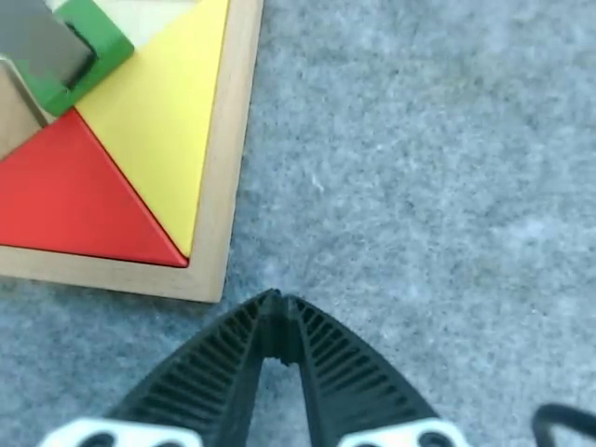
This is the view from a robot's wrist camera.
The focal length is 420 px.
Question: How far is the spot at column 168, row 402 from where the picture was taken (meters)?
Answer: The spot at column 168, row 402 sits about 0.081 m away.

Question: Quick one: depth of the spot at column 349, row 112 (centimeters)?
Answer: Approximately 14.3 cm.

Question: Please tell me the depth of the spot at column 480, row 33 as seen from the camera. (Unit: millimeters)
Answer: 143 mm, roughly.

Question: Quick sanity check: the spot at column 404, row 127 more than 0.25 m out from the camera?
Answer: no

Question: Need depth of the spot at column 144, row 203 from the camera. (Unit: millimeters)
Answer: Maybe 135 mm.

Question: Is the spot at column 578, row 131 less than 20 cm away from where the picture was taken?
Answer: yes

